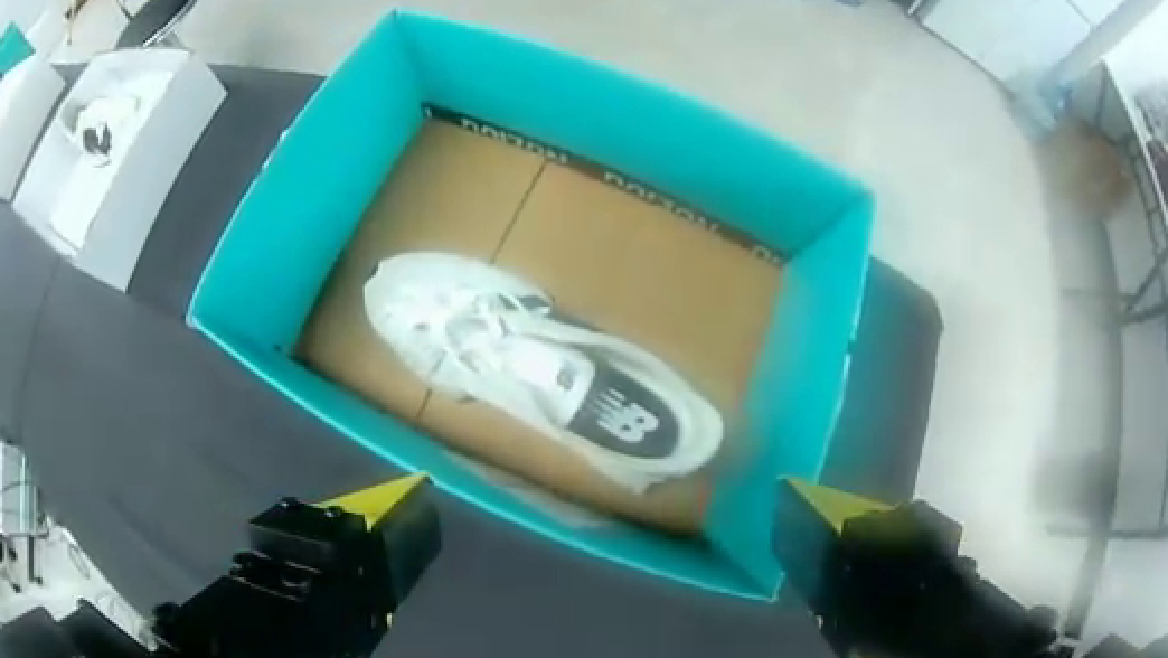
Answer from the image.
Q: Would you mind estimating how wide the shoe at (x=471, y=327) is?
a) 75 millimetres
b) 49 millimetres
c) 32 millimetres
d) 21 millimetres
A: a
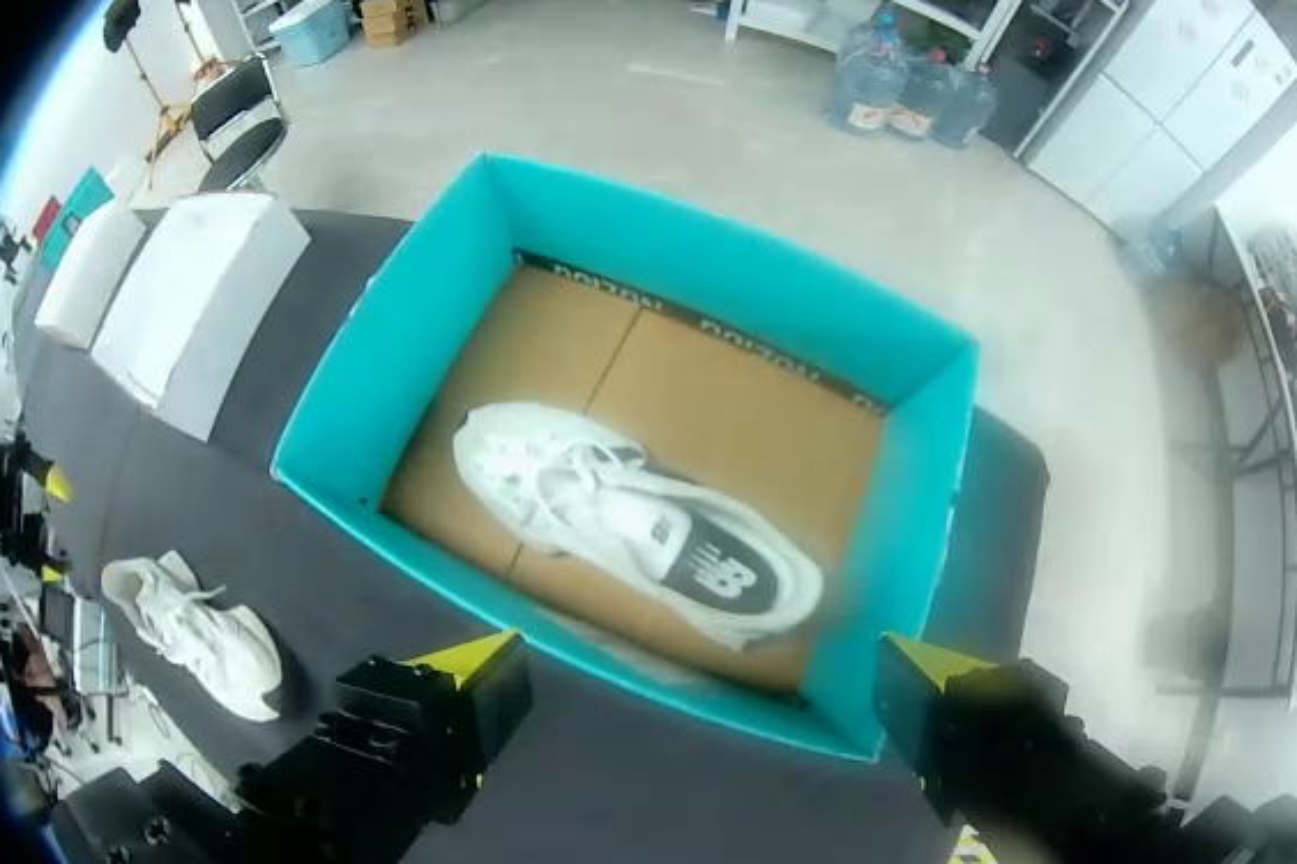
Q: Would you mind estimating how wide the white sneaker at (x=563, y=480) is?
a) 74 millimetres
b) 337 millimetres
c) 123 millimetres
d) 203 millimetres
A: a
